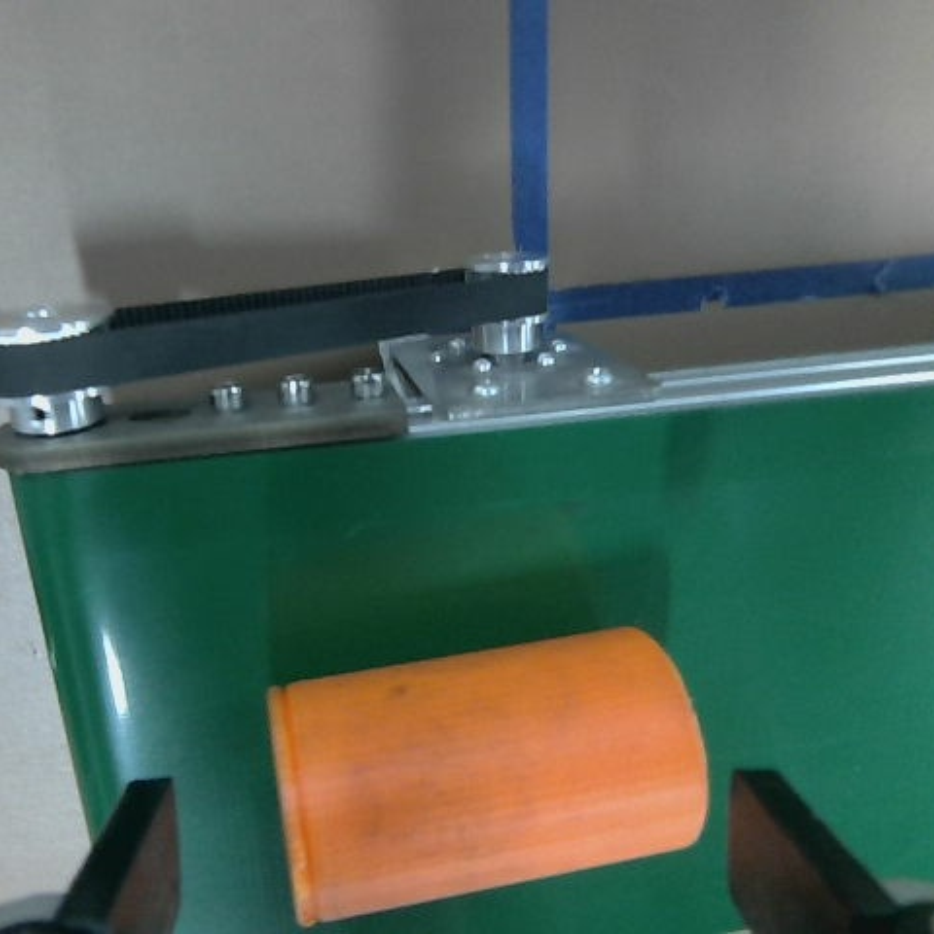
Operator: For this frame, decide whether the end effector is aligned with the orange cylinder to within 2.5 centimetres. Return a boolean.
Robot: true
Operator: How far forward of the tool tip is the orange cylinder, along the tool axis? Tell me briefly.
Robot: Roughly 0.9 centimetres ahead of the tips.
